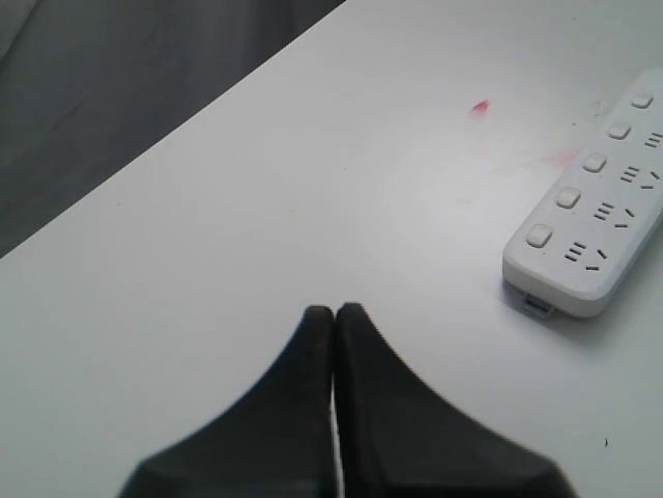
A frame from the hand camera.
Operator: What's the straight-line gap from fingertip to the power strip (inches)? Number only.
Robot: 12.1
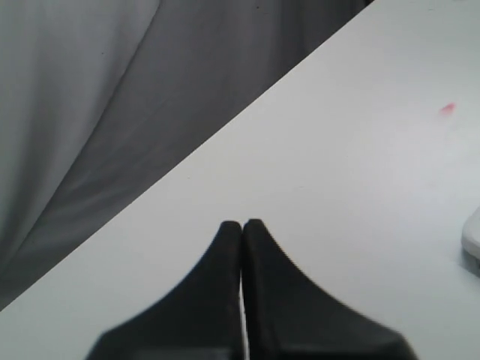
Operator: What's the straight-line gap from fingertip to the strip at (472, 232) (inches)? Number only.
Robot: 12.3
